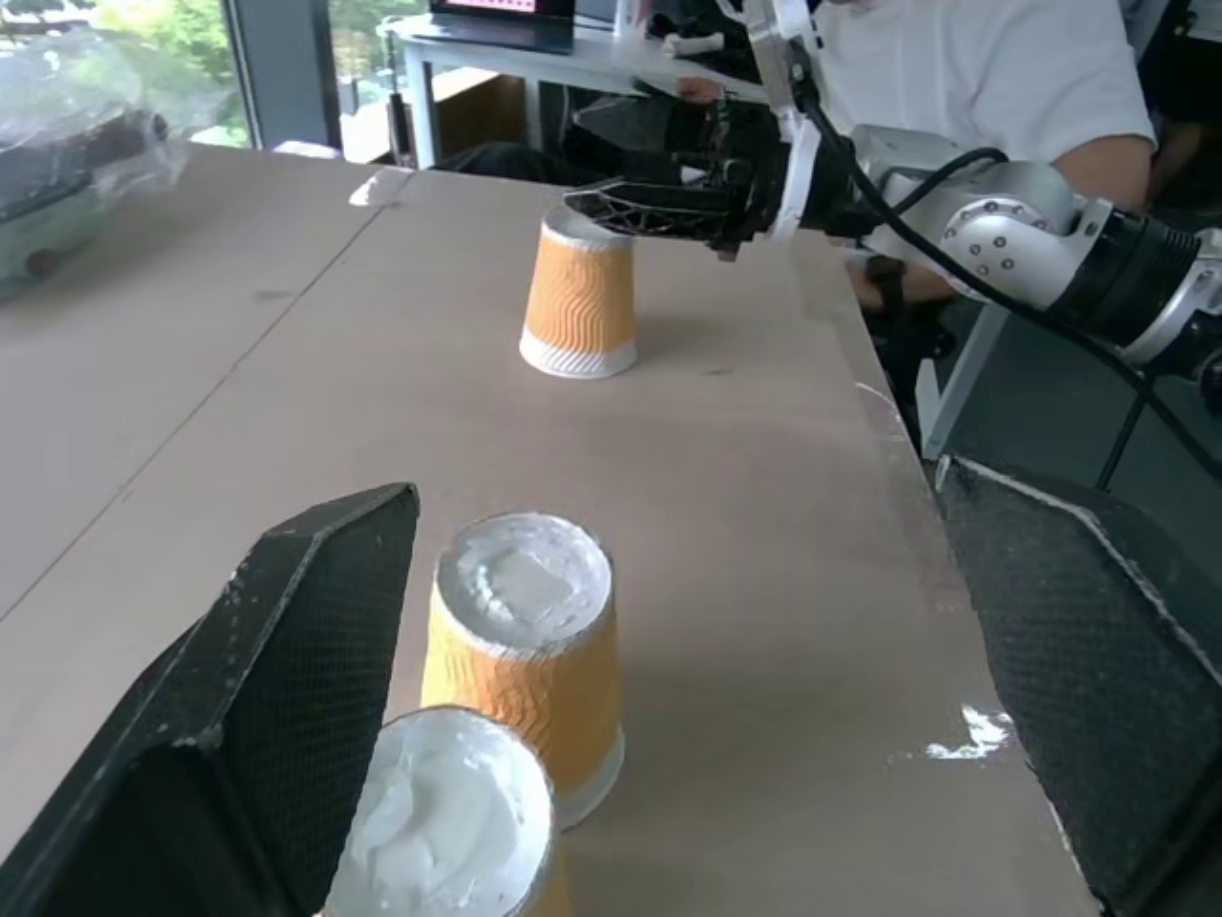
The estimated width of the cup seen at <579, 335> is 2 inches.
End to end, the cup seen at <579, 335> spans about 3 inches.
The cup seen at <579, 335> has a depth from the camera of 17 inches.
